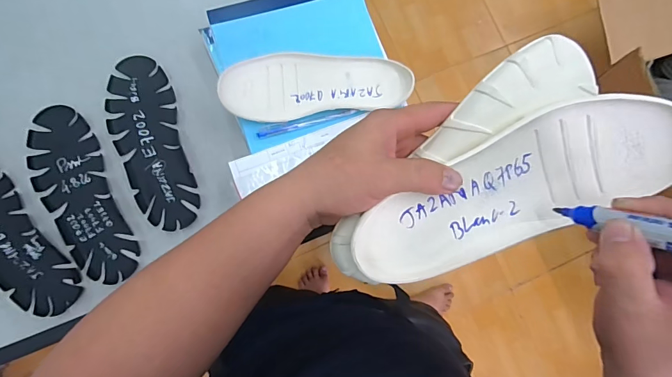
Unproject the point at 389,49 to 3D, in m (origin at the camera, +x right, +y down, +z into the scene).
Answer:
(0.194, -0.505, 1.378)

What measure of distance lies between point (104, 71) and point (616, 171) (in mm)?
602

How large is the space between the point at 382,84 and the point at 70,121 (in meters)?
0.427

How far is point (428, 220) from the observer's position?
0.274m

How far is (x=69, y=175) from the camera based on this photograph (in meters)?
0.503

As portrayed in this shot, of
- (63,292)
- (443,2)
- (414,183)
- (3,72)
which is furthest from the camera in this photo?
(443,2)

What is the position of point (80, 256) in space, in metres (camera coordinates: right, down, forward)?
(-0.324, 0.087, 0.483)

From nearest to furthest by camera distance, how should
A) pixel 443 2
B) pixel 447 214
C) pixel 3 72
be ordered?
pixel 447 214 → pixel 3 72 → pixel 443 2

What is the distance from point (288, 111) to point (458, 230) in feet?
0.967

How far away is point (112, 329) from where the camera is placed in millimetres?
237

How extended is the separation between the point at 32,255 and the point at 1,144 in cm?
15.8

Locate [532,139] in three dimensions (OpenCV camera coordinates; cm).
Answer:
(14.0, -3.5, 27.1)

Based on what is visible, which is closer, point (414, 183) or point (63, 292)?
point (414, 183)

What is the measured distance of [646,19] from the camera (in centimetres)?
110.3

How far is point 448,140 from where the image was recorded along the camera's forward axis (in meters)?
0.279

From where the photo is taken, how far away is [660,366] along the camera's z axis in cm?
21.0

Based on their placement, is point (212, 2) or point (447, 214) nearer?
point (447, 214)

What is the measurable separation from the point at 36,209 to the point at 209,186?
0.218 m

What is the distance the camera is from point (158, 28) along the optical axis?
54.9 centimetres

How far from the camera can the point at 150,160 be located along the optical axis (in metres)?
0.516

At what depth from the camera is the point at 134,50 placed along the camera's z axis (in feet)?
1.776

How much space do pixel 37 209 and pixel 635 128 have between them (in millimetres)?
639

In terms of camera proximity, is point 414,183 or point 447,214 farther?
point 447,214
